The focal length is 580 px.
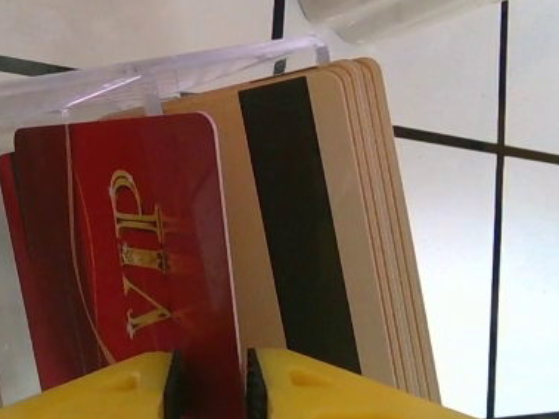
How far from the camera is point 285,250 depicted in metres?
0.090

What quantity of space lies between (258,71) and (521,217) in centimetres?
12.4

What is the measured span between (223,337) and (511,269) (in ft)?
0.583

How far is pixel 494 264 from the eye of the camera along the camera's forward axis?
0.228 metres

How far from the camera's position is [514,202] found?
0.233m

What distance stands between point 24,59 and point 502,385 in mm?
200

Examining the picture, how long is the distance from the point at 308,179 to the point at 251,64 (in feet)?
0.306

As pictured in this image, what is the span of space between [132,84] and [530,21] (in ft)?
0.551

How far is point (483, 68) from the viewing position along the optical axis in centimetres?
22.5

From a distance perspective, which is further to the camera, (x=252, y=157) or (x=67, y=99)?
(x=67, y=99)

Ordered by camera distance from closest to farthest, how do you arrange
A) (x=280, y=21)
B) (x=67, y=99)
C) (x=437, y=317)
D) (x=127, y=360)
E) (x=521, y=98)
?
1. (x=127, y=360)
2. (x=67, y=99)
3. (x=280, y=21)
4. (x=437, y=317)
5. (x=521, y=98)

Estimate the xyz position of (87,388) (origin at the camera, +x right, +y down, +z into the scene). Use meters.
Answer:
(-0.025, 0.024, 0.076)

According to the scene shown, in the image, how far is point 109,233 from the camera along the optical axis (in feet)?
0.290

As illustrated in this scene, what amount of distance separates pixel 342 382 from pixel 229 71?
0.363ft

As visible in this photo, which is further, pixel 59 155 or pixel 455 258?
pixel 455 258

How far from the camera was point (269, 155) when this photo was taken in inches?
3.49

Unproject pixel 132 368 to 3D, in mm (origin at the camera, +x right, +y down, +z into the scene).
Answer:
(-21, 22, 82)

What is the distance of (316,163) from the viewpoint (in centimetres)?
8.8

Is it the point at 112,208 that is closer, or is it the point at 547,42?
the point at 112,208

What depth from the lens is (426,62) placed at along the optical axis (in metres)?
0.210

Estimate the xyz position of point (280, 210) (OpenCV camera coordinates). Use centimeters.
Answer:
(0.0, 0.0, 8.9)

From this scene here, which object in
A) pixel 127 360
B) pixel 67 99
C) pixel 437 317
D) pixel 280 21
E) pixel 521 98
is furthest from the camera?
pixel 521 98

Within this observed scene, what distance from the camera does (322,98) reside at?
0.286 ft
